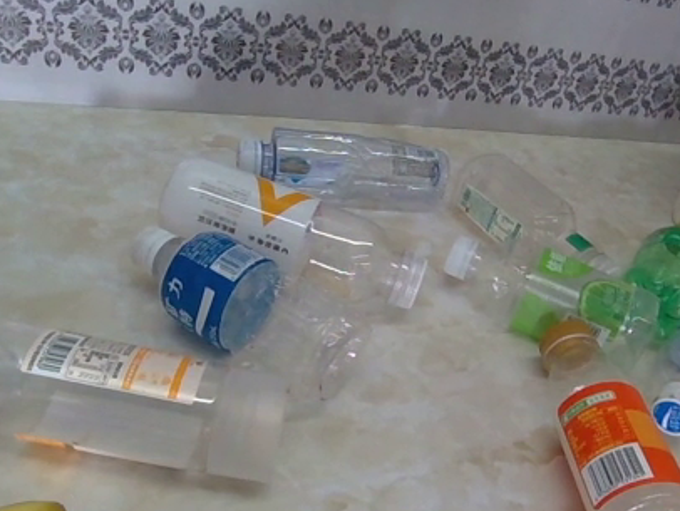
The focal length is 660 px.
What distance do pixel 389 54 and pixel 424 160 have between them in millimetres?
163

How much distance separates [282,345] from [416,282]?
0.335 ft

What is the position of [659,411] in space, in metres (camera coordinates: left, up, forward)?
(-0.214, -0.104, 0.418)

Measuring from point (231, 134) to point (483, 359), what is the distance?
33.2cm

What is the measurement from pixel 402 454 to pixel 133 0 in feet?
1.472

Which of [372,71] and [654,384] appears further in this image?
[372,71]

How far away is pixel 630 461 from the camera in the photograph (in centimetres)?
34.2

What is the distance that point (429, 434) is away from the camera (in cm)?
40.6

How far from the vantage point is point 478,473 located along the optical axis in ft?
1.275

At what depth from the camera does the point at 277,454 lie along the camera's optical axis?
376 millimetres

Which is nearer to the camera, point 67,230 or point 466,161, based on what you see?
point 67,230

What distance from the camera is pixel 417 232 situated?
58.2 centimetres

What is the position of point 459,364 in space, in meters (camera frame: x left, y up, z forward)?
(-0.085, -0.077, 0.460)

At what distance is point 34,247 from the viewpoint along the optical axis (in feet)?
1.562

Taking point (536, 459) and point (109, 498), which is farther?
point (536, 459)

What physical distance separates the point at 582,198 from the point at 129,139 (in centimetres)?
45.4

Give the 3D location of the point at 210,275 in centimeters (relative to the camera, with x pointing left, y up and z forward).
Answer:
(7.6, -1.2, 39.9)

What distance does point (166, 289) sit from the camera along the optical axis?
0.412m

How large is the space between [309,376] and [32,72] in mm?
389

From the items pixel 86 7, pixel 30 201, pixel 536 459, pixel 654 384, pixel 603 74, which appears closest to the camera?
pixel 536 459

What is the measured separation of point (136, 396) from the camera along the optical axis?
0.327 metres

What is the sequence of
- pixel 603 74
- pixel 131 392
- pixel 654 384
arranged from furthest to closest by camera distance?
1. pixel 603 74
2. pixel 654 384
3. pixel 131 392

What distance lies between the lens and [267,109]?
0.689m
